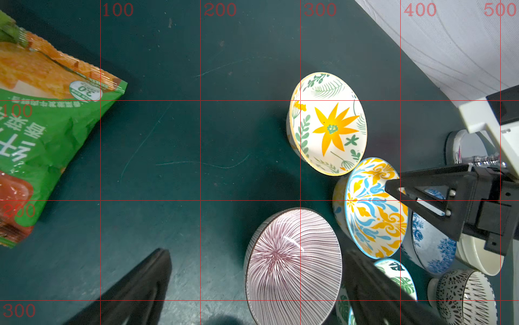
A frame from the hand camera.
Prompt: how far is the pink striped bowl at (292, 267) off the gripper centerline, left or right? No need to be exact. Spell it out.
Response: four centimetres to the right

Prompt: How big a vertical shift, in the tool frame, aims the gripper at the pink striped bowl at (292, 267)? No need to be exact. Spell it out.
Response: twelve centimetres down

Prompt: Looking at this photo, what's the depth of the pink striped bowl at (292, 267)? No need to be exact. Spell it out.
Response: twenty-two centimetres

